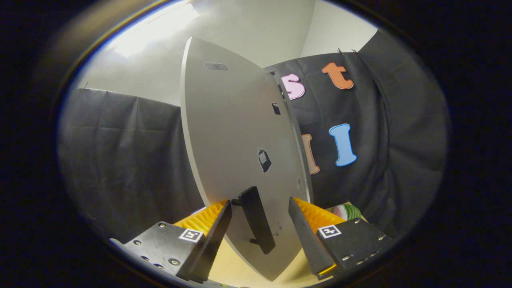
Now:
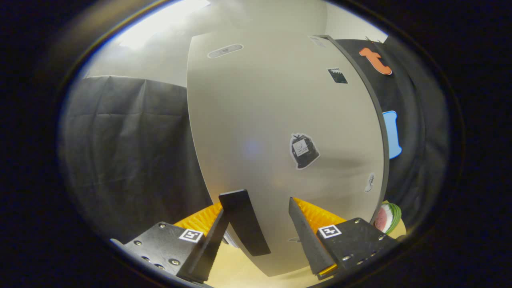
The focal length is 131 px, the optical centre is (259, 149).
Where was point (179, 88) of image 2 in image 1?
[165, 105]
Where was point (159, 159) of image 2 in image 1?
[150, 167]
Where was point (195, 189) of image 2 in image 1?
[179, 192]
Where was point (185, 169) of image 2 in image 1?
[170, 176]
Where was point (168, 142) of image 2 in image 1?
[157, 153]
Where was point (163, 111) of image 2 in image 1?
[153, 127]
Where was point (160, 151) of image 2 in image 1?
[151, 161]
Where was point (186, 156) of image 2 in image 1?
[171, 165]
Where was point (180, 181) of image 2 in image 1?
[167, 185]
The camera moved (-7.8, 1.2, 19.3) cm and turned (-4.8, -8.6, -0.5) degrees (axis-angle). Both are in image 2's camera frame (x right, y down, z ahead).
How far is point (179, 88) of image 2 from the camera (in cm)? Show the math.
Match in image 1: (165, 105)
Lens distortion: too large to triangulate
Depth by eye ≈ 72.9 cm
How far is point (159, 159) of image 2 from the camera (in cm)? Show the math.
Match in image 1: (150, 167)
Lens distortion: too large to triangulate
Depth by eye ≈ 55.7 cm
